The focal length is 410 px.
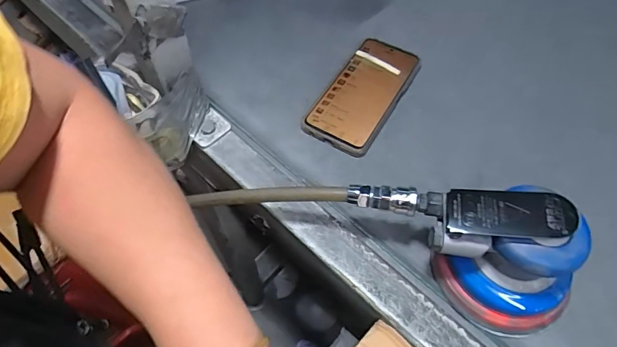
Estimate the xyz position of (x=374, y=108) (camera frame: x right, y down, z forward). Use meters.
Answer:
(0.071, -0.071, 0.443)

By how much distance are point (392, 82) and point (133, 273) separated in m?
0.346

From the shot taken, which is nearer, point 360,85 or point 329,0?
point 360,85

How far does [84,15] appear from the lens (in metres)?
0.543

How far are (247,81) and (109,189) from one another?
28.3cm

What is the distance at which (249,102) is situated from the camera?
0.470 metres

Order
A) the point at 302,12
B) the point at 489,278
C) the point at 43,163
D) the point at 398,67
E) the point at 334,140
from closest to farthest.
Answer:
the point at 43,163 < the point at 489,278 < the point at 334,140 < the point at 398,67 < the point at 302,12

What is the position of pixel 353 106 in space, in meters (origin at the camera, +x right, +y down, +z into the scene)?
(0.050, -0.074, 0.450)

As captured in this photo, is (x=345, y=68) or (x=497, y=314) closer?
(x=497, y=314)

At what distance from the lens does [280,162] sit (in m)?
0.424

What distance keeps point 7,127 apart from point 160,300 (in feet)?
0.377

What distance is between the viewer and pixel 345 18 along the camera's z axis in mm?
539

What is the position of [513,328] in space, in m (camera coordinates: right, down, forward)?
(0.169, 0.128, 0.336)

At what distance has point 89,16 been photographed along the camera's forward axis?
0.540 meters

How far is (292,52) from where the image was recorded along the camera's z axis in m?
0.520

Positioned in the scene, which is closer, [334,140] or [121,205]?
[121,205]

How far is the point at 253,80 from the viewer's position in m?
0.494

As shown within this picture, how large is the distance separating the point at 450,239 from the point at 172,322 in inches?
8.00

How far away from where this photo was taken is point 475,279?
0.339 meters

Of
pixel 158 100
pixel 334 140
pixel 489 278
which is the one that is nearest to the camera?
pixel 489 278

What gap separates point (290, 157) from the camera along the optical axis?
0.428m

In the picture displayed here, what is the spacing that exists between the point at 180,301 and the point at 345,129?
26.5cm

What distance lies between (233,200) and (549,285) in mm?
271
